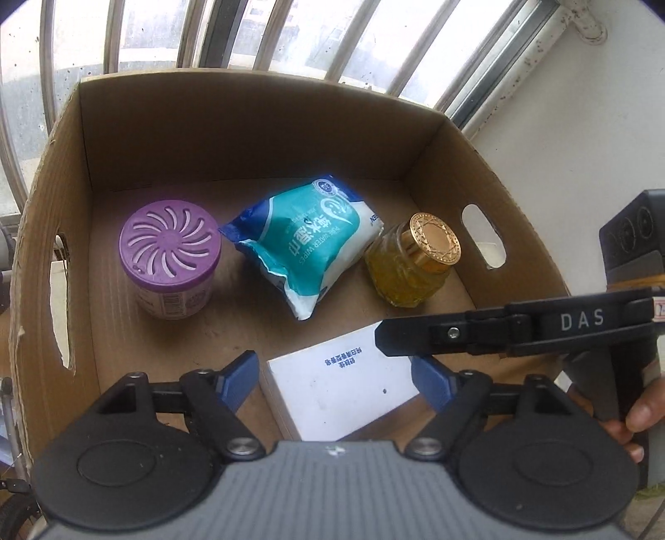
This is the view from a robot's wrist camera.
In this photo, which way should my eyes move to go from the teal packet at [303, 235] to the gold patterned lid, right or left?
right

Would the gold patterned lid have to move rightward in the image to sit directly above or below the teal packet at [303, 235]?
no

